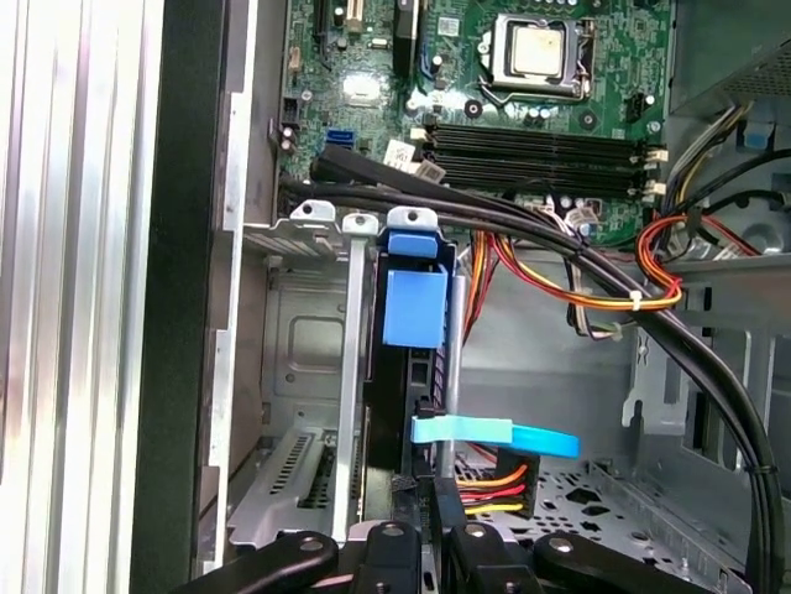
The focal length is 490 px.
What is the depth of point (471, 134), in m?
0.302
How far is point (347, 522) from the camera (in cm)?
17.4
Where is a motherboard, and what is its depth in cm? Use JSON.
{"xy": [507, 92], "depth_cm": 31.0}
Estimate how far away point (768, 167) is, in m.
0.328
